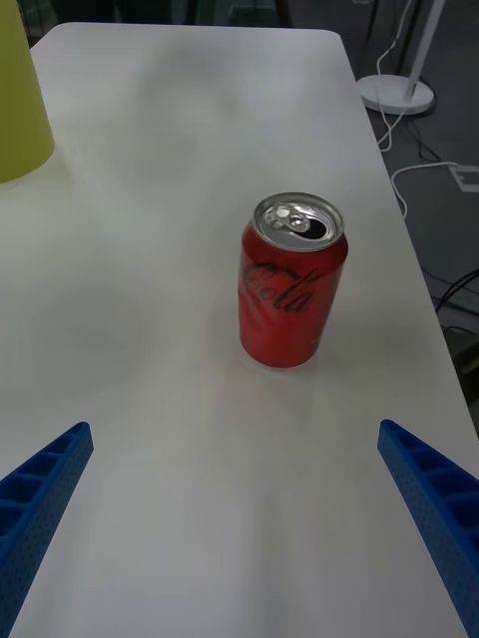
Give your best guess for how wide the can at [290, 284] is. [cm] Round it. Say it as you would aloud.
Six centimetres
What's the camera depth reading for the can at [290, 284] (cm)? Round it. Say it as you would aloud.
Twenty-three centimetres
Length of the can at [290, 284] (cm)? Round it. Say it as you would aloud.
Thirteen centimetres
